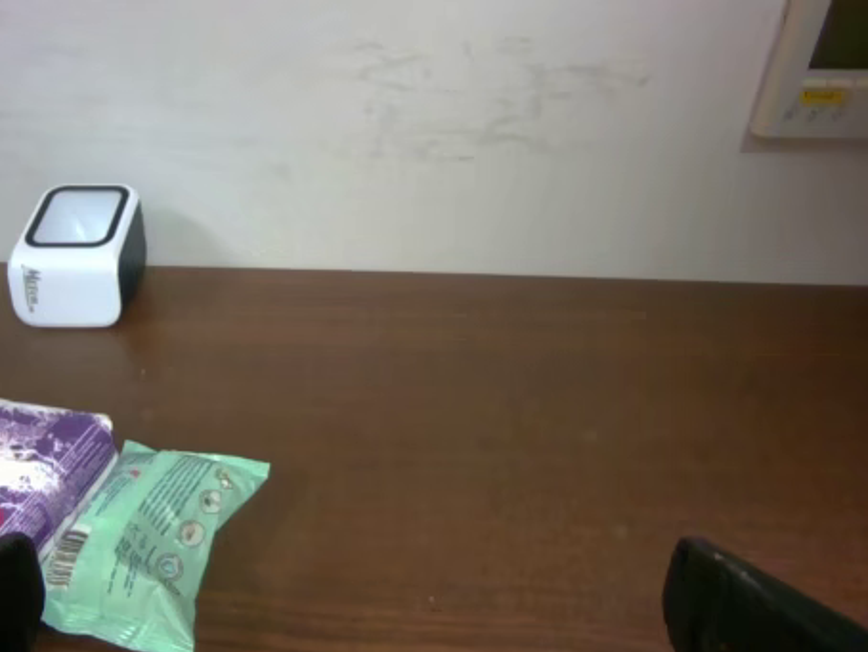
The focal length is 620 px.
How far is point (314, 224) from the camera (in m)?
0.606
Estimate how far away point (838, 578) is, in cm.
30.6
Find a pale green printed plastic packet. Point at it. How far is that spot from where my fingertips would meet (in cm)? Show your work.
Where the fingertips would meet: at (345, 569), depth ≈ 9.5 cm
Pale green printed plastic packet: at (125, 566), depth ≈ 25.6 cm
Ahead = object depth - fingertip depth = 25.6 - 9.5 = 16.1 cm
Right of the fingertips ≈ -9.1 cm
Down from the fingertips ≈ 5.8 cm
Total distance = sqrt(ahead^2 + right^2 + down^2) = sqrt(16.1^2 + (-9.1)^2 + 5.8^2) = 19.4 cm
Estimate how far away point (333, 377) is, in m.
0.459
